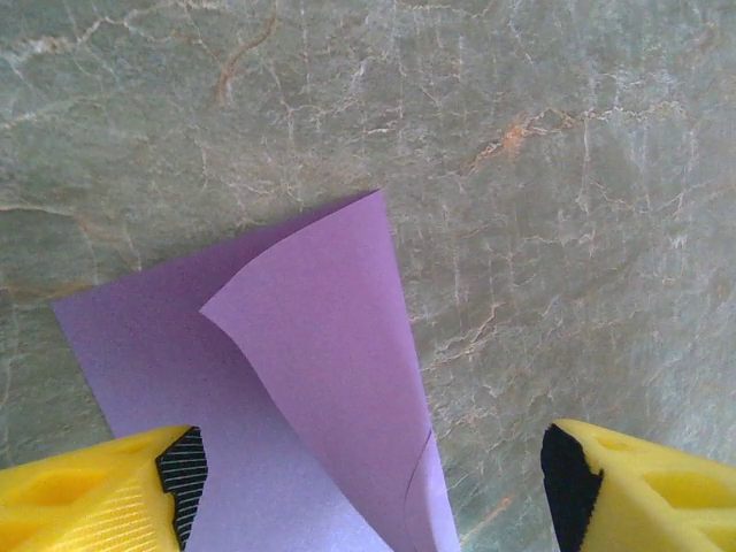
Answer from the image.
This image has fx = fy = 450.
Of point (545, 74) and point (17, 409), the one in front from the camera's view is point (17, 409).
Point (17, 409) and point (282, 434) are 6.7 cm apart.
The straight-line distance between point (542, 524) and point (178, 323) is 22.4 cm.
The distance between the camera and point (219, 83) comes out to 11.5 cm.
The estimated depth of point (282, 434) from the camera is 13.7 cm.
In this image, the depth of point (538, 236) is roughly 21.0 cm.
Of point (542, 524) and point (178, 323), nearest the camera position is point (178, 323).
